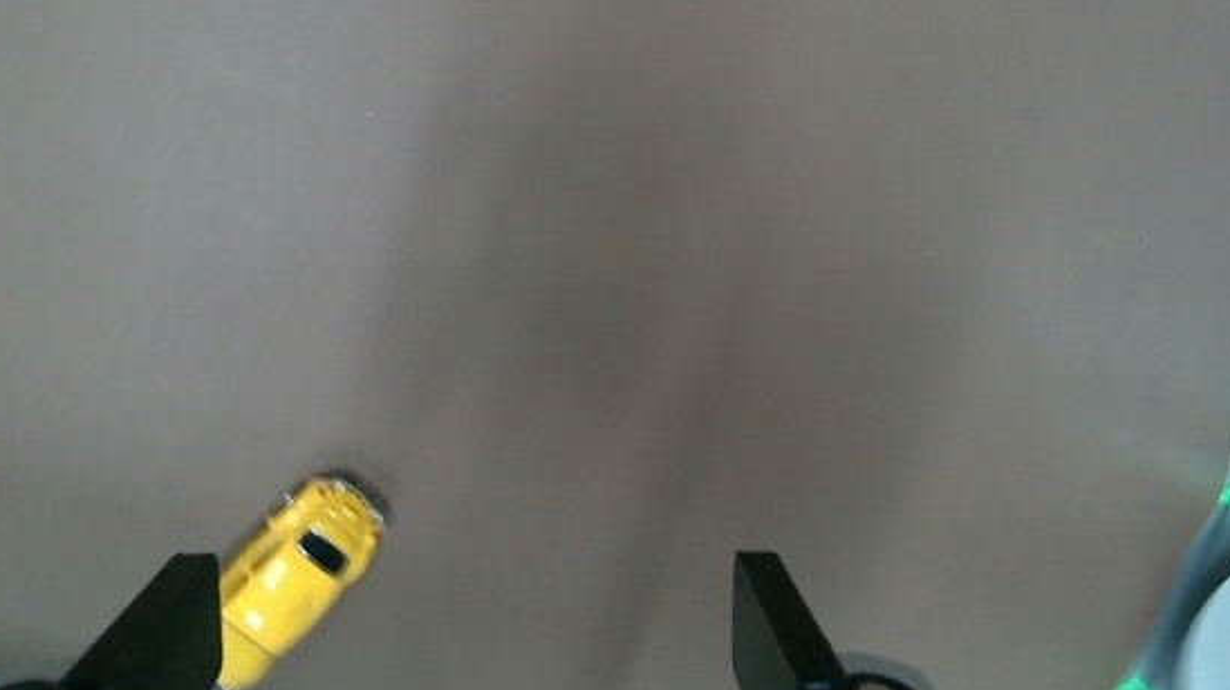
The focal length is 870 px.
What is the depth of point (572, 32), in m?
0.392
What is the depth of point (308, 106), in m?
0.377
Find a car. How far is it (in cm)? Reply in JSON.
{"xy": [299, 567], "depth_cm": 37.4}
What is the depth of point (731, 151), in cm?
41.2
